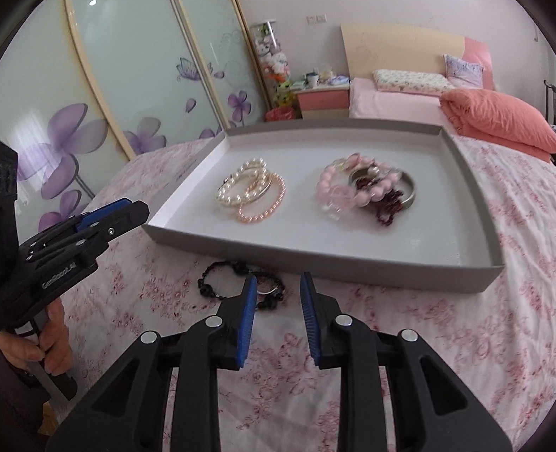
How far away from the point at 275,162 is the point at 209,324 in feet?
0.746

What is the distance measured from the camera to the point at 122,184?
41.2cm

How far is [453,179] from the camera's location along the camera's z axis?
169mm

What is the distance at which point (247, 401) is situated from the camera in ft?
0.332

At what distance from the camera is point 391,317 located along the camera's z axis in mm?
117

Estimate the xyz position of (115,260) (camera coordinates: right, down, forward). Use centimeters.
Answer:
(-21.3, 4.6, 22.6)

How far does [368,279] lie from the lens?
0.128 metres

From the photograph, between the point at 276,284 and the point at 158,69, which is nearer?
the point at 276,284

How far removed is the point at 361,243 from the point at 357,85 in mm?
1783

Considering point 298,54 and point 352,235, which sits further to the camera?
point 298,54

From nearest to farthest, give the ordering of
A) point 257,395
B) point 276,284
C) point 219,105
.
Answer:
1. point 257,395
2. point 276,284
3. point 219,105

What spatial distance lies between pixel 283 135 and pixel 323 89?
5.262ft

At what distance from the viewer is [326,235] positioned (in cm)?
17.3

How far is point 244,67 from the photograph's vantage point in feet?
5.147

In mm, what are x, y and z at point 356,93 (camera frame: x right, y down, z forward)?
(558, -938, 1275)

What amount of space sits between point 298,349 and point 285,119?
6.212 ft

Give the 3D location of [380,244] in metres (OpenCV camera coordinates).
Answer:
(0.079, 0.014, 0.154)

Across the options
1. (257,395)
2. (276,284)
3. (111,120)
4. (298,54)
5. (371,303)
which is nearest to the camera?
(257,395)

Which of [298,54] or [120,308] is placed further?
[298,54]

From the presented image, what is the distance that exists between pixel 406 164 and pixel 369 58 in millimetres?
1892

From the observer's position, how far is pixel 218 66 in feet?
4.229

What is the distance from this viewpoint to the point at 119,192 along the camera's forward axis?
38.1 centimetres

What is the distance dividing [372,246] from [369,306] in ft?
0.159
